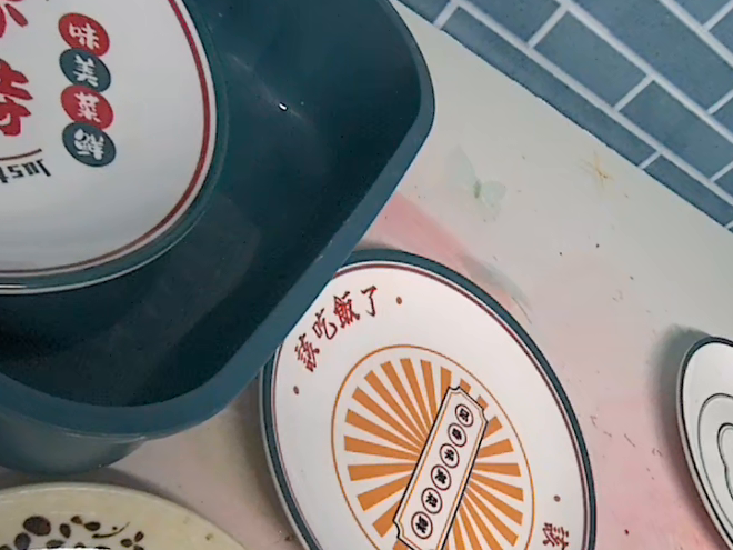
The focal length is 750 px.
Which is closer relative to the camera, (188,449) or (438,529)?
(188,449)

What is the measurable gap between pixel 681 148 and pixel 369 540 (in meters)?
0.481

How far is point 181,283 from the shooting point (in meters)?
0.304

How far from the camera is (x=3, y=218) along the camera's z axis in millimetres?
265

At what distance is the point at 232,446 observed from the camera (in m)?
0.284

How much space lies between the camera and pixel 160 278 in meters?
0.300

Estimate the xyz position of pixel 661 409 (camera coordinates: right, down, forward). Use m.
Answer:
(0.192, 0.083, 0.464)

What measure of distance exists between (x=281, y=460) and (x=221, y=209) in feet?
0.361

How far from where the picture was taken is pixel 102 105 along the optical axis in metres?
0.315

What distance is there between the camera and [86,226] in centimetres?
27.7

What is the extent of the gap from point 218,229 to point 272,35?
96mm

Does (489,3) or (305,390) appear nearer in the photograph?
(305,390)

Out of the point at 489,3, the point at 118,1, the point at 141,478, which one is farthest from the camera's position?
the point at 489,3

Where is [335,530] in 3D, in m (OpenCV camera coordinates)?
(-0.012, 0.094, 0.281)

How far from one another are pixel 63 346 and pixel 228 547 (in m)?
0.085

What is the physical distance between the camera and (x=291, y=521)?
0.919 ft

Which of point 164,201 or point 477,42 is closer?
point 164,201

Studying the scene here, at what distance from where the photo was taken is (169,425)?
19.3 cm

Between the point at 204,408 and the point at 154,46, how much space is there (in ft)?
0.603

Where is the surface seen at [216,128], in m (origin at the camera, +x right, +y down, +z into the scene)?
(-0.059, -0.050, 0.324)

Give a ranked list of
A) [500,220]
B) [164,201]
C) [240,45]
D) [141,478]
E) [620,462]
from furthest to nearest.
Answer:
[500,220], [620,462], [240,45], [164,201], [141,478]

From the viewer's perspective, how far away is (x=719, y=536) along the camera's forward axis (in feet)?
1.419

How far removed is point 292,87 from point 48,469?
0.695 feet
